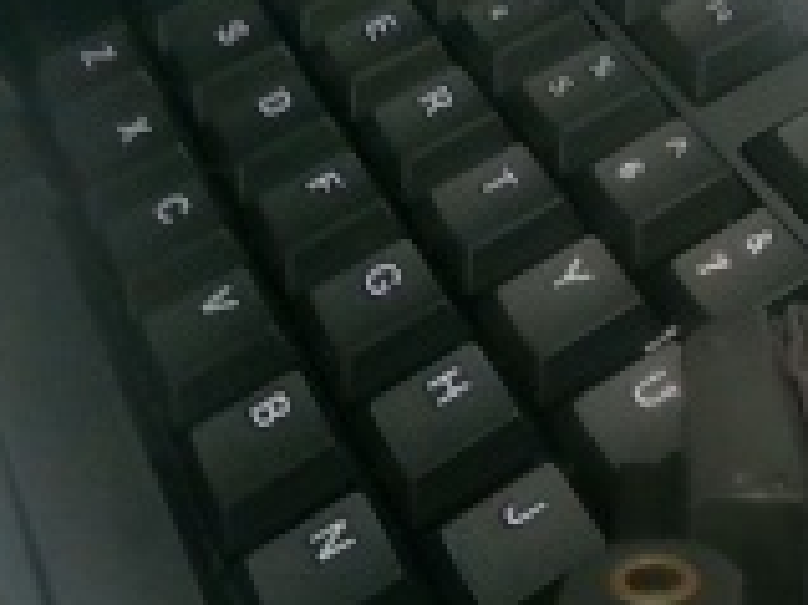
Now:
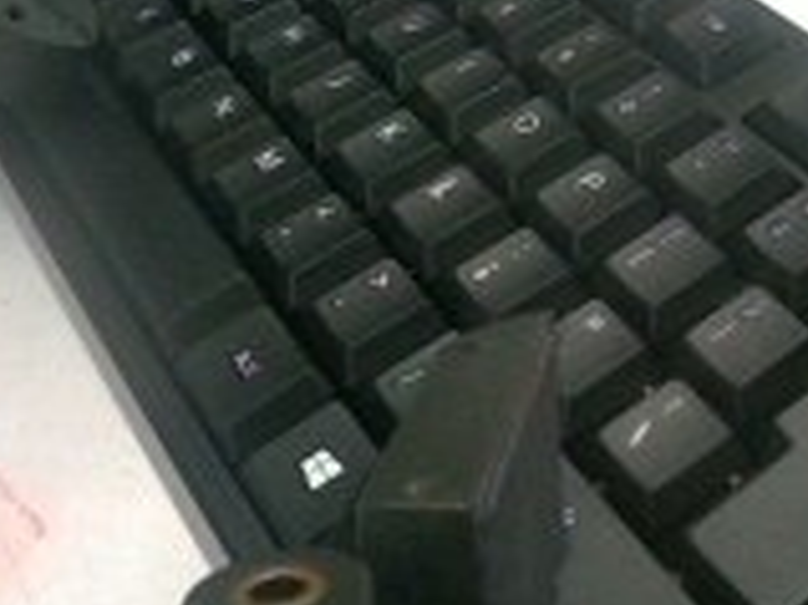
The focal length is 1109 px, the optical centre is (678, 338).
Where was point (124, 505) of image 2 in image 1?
out of view
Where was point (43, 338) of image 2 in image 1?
out of view
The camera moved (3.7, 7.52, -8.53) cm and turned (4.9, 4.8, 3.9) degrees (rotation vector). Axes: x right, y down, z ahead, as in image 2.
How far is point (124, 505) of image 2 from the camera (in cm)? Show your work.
Match in image 1: out of view, so can't triangulate
Estimated depth ~ 17.0 cm
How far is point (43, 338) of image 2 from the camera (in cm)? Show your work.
Match in image 1: out of view, so can't triangulate
Estimated depth ~ 19.2 cm
